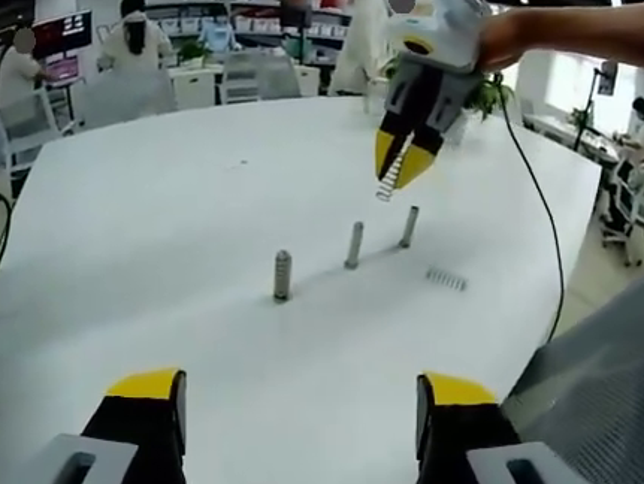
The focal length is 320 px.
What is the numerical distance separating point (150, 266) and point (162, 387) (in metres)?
0.293

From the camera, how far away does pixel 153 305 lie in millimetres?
290

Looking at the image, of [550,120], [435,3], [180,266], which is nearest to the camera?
[435,3]

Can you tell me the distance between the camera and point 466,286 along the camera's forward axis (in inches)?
14.31

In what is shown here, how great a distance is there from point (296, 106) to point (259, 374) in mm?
1075

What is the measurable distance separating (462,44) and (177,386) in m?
0.287

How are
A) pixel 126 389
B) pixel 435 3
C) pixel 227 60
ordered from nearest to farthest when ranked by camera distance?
pixel 126 389 < pixel 435 3 < pixel 227 60

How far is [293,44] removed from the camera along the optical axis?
3807 mm

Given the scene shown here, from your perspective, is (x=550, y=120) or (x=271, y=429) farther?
(x=550, y=120)

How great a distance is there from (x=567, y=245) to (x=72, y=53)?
373.1 cm

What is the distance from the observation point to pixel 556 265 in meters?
0.419

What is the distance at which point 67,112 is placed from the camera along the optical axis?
7.301ft

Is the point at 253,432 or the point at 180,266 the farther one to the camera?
the point at 180,266

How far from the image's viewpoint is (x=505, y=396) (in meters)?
0.237

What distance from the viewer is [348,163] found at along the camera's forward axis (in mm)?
659

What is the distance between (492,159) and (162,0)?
576.4 cm

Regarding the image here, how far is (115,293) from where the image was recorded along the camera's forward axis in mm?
293

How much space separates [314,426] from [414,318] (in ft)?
0.514

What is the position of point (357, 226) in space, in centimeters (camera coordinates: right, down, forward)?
(3.9, -1.7, 34.5)

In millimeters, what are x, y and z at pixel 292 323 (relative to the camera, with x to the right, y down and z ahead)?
(-28, 79, 297)

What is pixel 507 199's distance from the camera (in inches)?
23.83

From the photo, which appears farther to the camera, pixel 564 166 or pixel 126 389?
pixel 564 166

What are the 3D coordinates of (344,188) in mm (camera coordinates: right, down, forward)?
(40, -93, 550)
